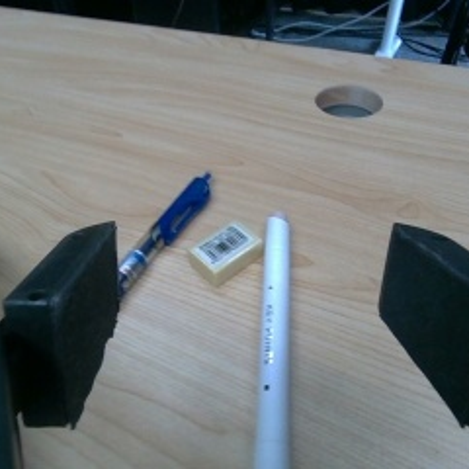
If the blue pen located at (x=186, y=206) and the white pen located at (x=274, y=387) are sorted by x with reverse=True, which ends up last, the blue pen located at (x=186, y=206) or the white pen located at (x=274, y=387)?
the blue pen
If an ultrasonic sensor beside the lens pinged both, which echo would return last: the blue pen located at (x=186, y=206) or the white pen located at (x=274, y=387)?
the blue pen
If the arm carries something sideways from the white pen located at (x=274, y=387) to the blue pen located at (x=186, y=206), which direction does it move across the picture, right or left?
left
